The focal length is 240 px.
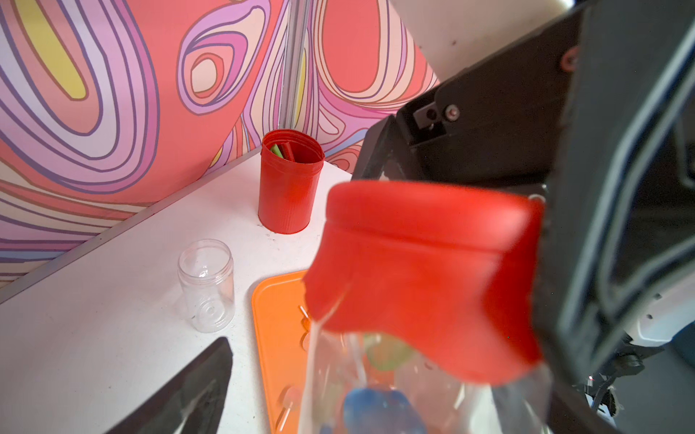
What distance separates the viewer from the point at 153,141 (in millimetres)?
416

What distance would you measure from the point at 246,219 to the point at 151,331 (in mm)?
218

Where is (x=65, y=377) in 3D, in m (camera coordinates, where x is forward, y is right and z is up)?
(0.256, -0.299, -0.163)

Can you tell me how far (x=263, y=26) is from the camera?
21.00 inches

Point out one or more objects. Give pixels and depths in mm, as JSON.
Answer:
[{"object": "cup", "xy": [289, 187], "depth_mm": 403}, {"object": "lid", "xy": [425, 277], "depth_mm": 46}]

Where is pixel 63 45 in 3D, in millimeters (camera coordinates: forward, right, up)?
(279, -328, 181)

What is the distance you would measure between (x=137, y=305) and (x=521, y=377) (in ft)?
1.391

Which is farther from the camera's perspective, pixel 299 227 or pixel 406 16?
pixel 299 227

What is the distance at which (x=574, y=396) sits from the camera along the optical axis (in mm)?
64

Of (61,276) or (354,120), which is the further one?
(354,120)

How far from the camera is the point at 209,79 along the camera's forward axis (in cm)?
46.7

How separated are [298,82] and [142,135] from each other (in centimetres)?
42.0

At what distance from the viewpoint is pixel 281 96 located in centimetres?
70.0

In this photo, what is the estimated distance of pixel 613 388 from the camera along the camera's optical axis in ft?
1.425

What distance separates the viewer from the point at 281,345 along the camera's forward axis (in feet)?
1.090

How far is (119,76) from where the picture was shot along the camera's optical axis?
0.338 meters

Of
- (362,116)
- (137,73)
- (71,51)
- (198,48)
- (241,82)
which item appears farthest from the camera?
(362,116)

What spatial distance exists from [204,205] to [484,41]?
499mm
